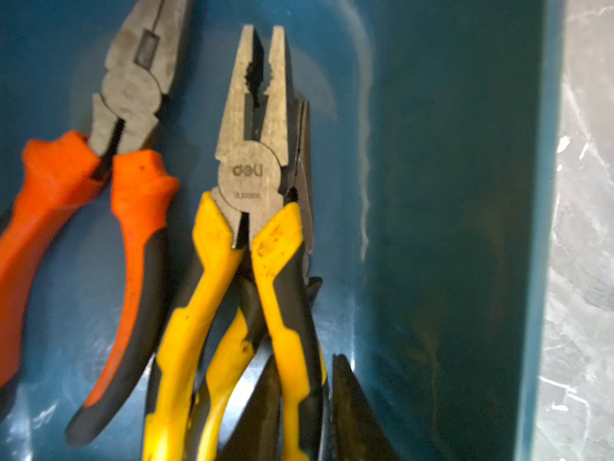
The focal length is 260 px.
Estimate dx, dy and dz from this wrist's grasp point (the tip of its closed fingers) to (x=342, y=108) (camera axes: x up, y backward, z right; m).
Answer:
(0.097, -0.013, 0.016)

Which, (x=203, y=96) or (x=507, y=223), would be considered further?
(x=203, y=96)

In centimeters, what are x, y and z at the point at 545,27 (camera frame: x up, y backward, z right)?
(4.0, -5.4, 5.0)

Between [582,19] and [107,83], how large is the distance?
22.8cm

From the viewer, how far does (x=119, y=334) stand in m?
0.082

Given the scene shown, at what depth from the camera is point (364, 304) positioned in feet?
0.383

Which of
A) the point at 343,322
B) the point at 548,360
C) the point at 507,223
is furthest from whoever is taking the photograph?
the point at 548,360

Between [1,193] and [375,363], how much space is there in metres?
0.148

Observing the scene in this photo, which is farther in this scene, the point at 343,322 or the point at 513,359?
the point at 343,322

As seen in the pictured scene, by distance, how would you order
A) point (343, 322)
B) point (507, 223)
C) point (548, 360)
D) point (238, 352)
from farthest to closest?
point (548, 360)
point (343, 322)
point (238, 352)
point (507, 223)

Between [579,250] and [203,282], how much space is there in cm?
20.8

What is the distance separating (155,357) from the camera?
0.083 metres

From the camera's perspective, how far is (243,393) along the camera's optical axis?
0.107m

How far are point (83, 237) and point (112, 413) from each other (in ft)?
0.181

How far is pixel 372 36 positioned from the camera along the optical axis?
10.5cm

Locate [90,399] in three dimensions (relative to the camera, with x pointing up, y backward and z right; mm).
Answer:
(-50, -82, -69)

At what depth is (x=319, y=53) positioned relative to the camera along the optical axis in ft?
0.344

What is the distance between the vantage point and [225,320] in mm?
104

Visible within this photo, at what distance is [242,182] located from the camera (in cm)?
8.0

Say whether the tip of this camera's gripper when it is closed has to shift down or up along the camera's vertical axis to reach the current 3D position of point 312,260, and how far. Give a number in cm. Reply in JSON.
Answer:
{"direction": "up", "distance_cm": 3.5}

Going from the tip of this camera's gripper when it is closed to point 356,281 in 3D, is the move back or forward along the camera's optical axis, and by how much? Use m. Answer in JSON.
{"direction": "forward", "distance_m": 0.021}

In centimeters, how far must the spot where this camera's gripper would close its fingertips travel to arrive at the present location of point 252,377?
2.5

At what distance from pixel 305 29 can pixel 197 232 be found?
87mm

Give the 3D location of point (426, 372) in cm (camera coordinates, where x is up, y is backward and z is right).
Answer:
(-4.5, -8.9, 4.1)

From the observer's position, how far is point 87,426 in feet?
0.267

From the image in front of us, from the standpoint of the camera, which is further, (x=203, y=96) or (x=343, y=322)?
(x=343, y=322)
